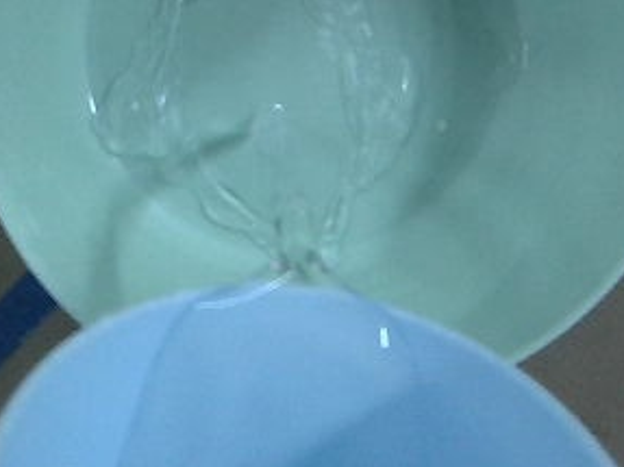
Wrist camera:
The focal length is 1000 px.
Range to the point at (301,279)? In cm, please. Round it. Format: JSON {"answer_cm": 21}
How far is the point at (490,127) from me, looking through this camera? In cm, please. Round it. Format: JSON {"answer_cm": 20}
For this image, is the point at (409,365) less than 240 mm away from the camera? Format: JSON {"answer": true}
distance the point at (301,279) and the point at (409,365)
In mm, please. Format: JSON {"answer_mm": 58}
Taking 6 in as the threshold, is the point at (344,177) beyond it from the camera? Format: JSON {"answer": true}
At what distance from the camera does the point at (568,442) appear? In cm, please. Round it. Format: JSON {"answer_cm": 15}
